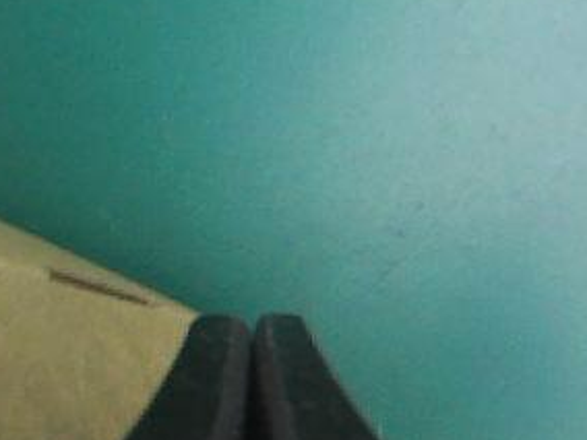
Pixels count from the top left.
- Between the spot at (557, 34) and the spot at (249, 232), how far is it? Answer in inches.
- 4.2 in
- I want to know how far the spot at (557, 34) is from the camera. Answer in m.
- 0.293 m
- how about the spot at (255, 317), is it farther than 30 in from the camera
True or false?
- false
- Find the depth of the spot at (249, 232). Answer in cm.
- 30.7 cm
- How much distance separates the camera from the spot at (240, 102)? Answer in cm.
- 30.9 cm
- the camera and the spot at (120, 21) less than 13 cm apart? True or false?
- false
